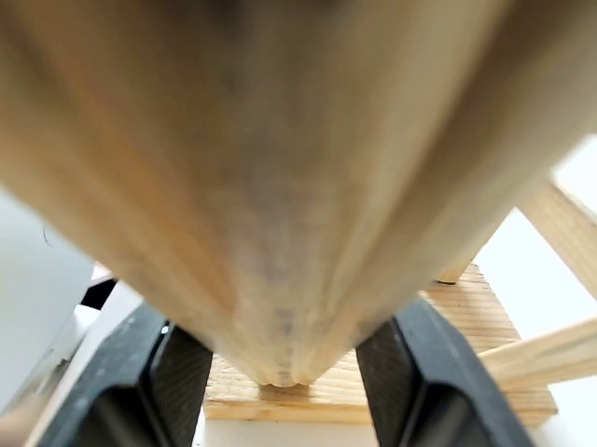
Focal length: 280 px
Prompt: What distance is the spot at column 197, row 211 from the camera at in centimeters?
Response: 4

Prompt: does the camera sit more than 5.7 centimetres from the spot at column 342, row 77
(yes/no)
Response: No

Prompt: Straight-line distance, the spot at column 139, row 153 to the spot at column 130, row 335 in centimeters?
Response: 4

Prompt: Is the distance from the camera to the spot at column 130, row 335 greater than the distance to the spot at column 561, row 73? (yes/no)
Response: Yes

